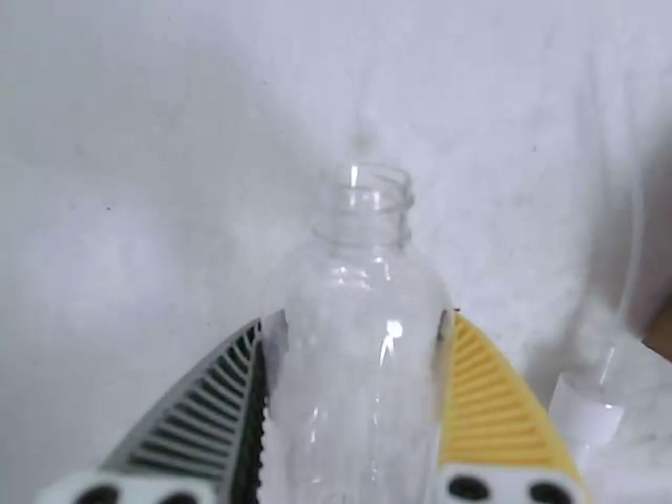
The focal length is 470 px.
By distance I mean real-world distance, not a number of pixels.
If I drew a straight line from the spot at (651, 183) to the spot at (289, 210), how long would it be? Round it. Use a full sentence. The spot at (289, 210) lies at a distance from the spot at (651, 183) of about 5 inches.
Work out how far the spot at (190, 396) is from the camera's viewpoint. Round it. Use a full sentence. By my estimate, the spot at (190, 396) is 4 inches from the camera.
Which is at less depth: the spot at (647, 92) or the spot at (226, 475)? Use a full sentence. Between the spot at (647, 92) and the spot at (226, 475), the lens is nearest to the spot at (226, 475).
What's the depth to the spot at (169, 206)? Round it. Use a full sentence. In this image, the depth of the spot at (169, 206) is roughly 6 inches.
